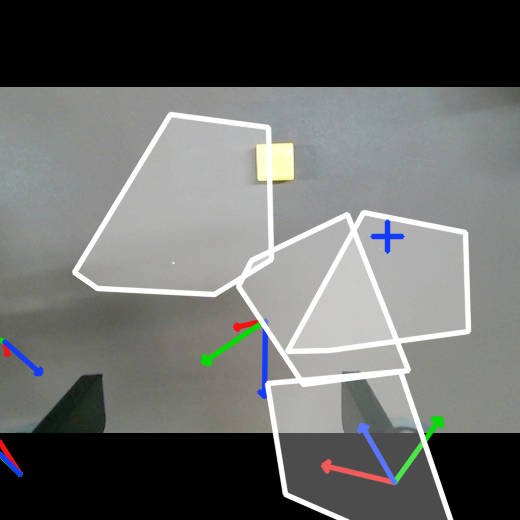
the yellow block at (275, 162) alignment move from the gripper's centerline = right by 5.0 centimeters, up by 11.0 centimeters
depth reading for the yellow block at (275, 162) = 54.6 centimeters
